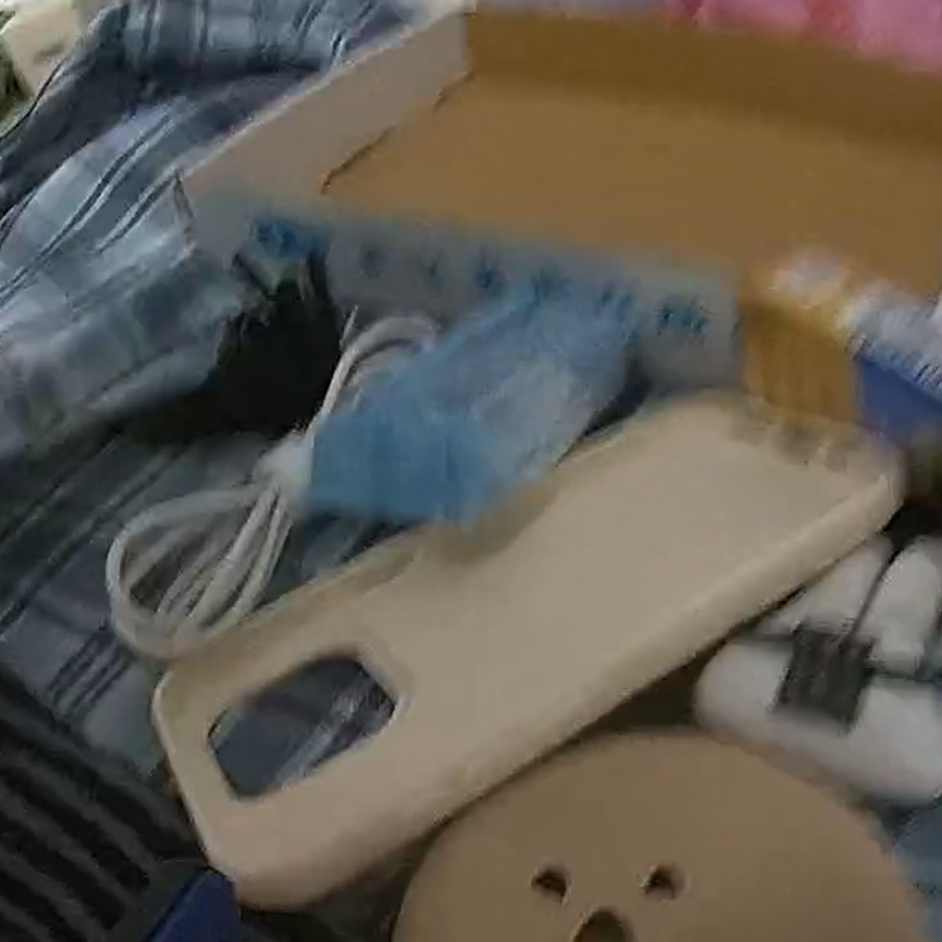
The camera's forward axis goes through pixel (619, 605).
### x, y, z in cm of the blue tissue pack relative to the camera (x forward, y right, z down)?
(17.9, -3.2, -3.2)

